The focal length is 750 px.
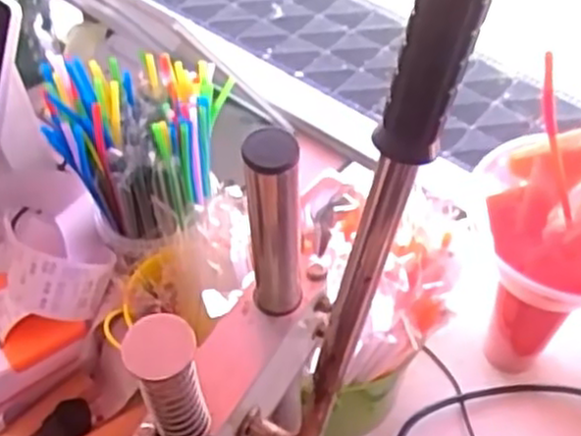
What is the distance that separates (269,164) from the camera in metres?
0.314

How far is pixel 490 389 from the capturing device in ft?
2.381

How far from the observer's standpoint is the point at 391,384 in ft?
2.325

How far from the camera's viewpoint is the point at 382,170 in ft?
0.908

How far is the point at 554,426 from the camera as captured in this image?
70.4cm

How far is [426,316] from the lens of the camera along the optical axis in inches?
20.66

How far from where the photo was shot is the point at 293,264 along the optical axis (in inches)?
14.94

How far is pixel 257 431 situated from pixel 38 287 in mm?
341

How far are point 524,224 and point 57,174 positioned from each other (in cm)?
51.3

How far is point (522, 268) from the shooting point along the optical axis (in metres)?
0.566

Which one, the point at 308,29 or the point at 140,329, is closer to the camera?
the point at 140,329

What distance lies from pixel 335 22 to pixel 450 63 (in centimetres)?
232.4

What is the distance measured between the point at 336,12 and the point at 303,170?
1664 mm

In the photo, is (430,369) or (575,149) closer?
(575,149)

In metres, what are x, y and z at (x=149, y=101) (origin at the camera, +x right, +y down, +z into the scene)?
(-0.126, -0.104, 0.676)

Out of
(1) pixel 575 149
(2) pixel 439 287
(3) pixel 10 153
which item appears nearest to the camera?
(2) pixel 439 287

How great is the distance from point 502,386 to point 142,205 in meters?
0.387

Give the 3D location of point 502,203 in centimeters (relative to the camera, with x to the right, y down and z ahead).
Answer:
(17.1, -1.1, 60.0)

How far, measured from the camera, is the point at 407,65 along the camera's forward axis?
9.92 inches

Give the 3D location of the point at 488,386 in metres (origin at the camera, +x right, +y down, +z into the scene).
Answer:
(0.194, 0.165, 0.730)

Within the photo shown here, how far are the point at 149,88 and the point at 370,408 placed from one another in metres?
0.357

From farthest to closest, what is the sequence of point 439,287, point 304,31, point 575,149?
point 304,31 → point 575,149 → point 439,287
